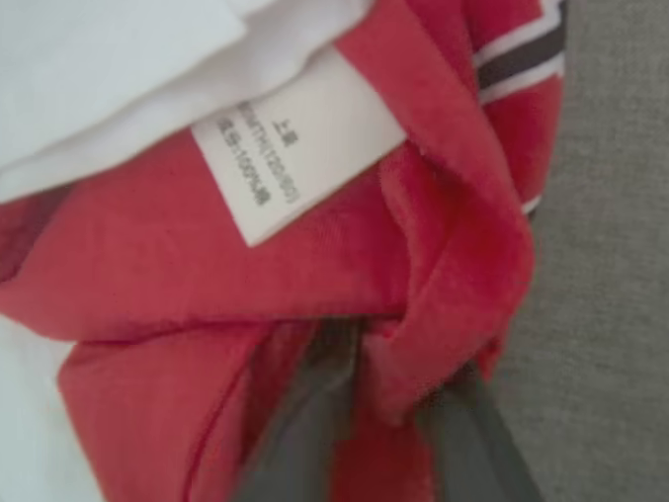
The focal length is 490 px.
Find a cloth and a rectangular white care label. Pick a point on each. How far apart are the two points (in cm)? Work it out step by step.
Cloth: pixel (111, 259), depth ≈ 9.0 cm
Rectangular white care label: pixel (287, 145), depth ≈ 8.0 cm
Gap in the image plane ≈ 4.0 cm
Depth gap = 9.0 - 8.0 = 1.0 cm
Straight-line distance = √(gap in the image plane² + depth gap²) = √(4.0² + 1.0²) = 4.1 cm
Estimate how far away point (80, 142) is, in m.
0.08
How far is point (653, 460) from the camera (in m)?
0.08
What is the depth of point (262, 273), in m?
0.08
